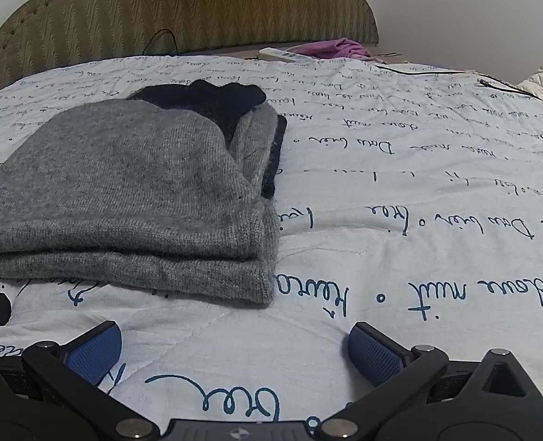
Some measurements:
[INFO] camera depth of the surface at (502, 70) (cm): 148.4
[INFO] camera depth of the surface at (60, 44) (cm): 82.9
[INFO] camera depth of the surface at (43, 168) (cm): 20.6
